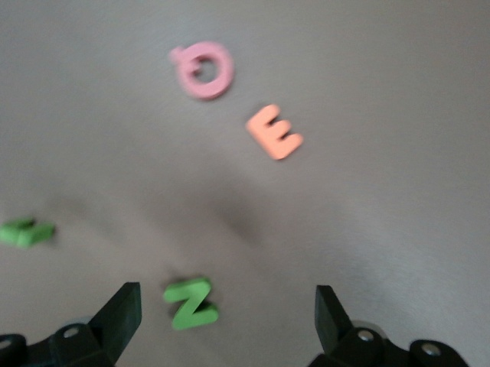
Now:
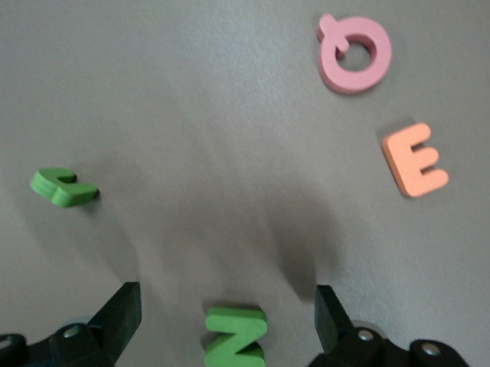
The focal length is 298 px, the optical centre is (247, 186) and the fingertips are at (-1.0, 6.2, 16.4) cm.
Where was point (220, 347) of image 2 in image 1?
[181, 312]
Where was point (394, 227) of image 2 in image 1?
[278, 184]
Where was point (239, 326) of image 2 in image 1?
[190, 292]
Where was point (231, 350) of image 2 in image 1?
[190, 311]
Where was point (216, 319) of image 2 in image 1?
[172, 293]
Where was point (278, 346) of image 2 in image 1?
[225, 297]
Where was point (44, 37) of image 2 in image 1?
out of view
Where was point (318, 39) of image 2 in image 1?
[176, 67]
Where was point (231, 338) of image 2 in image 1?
[186, 302]
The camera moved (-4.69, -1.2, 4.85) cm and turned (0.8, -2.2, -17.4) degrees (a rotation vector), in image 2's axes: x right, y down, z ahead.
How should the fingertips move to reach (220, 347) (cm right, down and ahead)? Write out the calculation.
Match in image 1: (181, 312)
Lens distortion: small
Without the rotation = (181, 312) rotated by (-0.8, 2.2, 17.4) degrees = (157, 292)
Shift in x = 157 − 220 = -63 px
Pixels from centre = 157 − 247 = -90 px
Depth = (focal length × move right − pixels from centre × move ahead) ÷ shift = (298 × (-4.69) − (-90) × 4.85) ÷ (-63) = (-1397.62 − (-436.5)) ÷ (-63) = -961.12 ÷ (-63) = 15.3 cm
Right of the camera = (x − centre x) × depth ÷ focal length = (220 − 247) × 15.3 ÷ 298 = -1.4 cm
Down from the camera = (y − centre y) × depth ÷ focal length = (347 − 186) × 15.3 ÷ 298 = 8.3 cm
From the fingertips = (right, down, depth) − fingertips = (-1.4, 8.3, 15.3) − (-1.0, 6.2, 16.4) = (-0.4, 2.1, -1.1) cm
Between the fingers? no
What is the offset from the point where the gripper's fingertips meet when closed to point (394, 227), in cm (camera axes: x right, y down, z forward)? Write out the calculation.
Match in image 1: (278, 184)
Lens distortion: small
Without the rotation = (278, 184) rotated by (-0.8, 2.2, 17.4) degrees = (288, 199)
Shift in x = 288 − 394 = -106 px
Pixels from centre = 288 − 247 = 41 px
Depth = (focal length × move right − pixels from centre × move ahead) ÷ shift = (298 × (-4.69) − 41 × 4.85) ÷ (-106) = (-1397.62 − 198.85) ÷ (-106) = -1596.47 ÷ (-106) = 15.1 cm
Right of the camera = (x − centre x) × depth ÷ focal length = (394 − 247) × 15.1 ÷ 298 = 7.4 cm
Down from the camera = (y − centre y) × depth ÷ focal length = (227 − 186) × 15.1 ÷ 298 = 2.1 cm
From the fingertips = (right, down, depth) − fingertips = (7.4, 2.1, 15.1) − (-1.0, 6.2, 16.4) = (8.4, -4.1, -1.3) cm
Between the fingers? no
